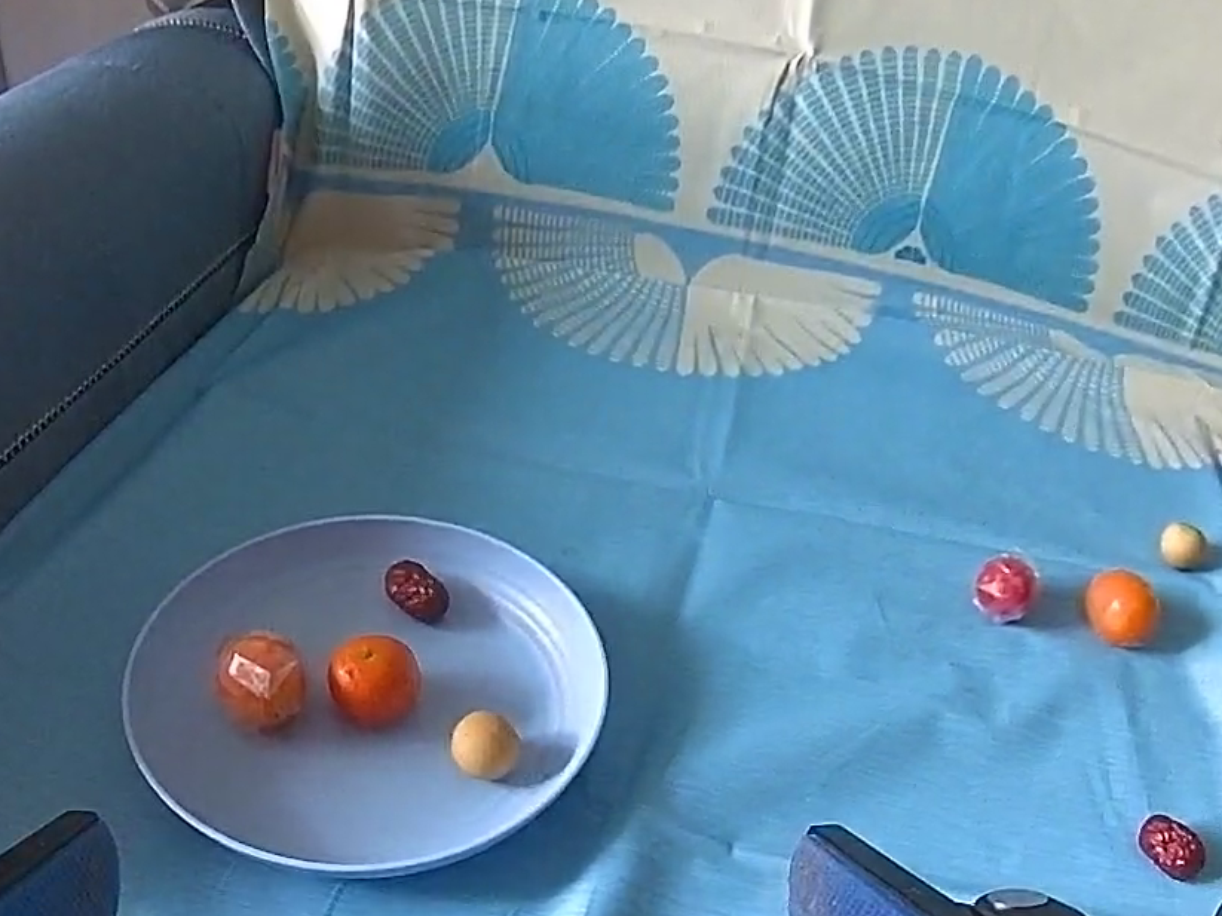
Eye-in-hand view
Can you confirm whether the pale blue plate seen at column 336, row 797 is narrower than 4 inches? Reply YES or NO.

NO.

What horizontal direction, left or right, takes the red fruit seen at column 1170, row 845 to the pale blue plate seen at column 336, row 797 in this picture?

left

